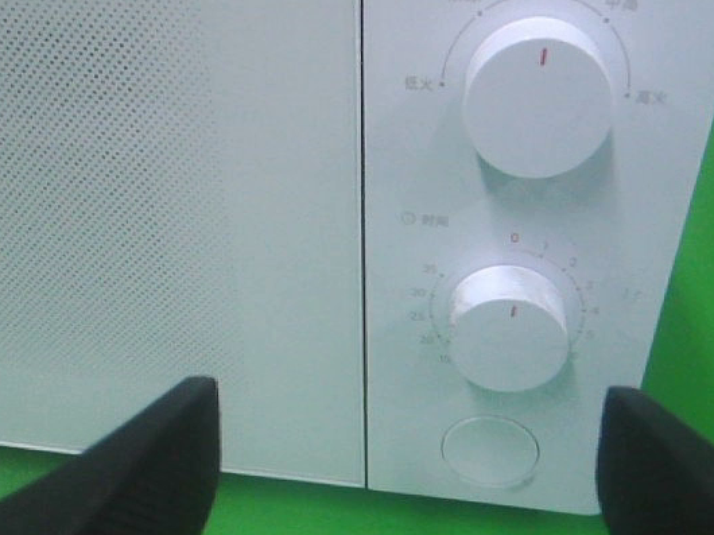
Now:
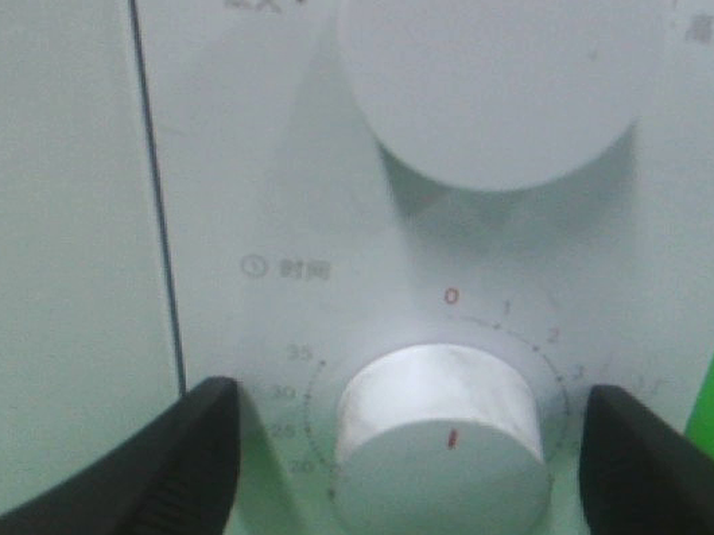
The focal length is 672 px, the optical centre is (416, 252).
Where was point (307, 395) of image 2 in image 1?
[432, 294]
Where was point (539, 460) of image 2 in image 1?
[563, 329]
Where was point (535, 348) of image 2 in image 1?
[563, 269]
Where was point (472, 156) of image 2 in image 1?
[522, 161]
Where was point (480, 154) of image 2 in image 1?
[526, 160]
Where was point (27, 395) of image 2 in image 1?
[281, 289]
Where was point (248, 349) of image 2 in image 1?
[401, 266]
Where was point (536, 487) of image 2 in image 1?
[560, 344]
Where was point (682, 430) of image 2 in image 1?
[655, 323]
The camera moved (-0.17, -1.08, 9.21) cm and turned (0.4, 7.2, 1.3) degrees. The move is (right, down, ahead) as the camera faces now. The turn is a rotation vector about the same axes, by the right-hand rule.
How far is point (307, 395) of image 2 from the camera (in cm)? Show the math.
Same point in image 1: (432, 294)
Lens distortion: small
Without the rotation = (432, 294) rotated by (-0.4, -7.2, -1.3) degrees = (348, 300)
Disparity in y = 300 - 395 = -95 px
Pixels from centre = 300 - 252 = 48 px
Depth = (focal length × move down - pixels from centre × move ahead) / disparity = (672 × (-1.08) - 48 × 9.21) / (-95) = (-725.76 - 442.08) / (-95) = -1167.84 / (-95) = 12.3 cm
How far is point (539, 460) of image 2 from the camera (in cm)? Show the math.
Same point in image 1: (563, 329)
Lens distortion: small
Without the rotation = (563, 329) rotated by (-0.4, -7.2, -1.3) degrees = (478, 330)
Disparity in y = 330 - 460 = -130 px
Pixels from centre = 330 - 252 = 78 px
Depth = (focal length × move down - pixels from centre × move ahead) / disparity = (672 × (-1.08) - 78 × 9.21) / (-130) = (-725.76 - 718.38) / (-130) = -1444.14 / (-130) = 11.1 cm
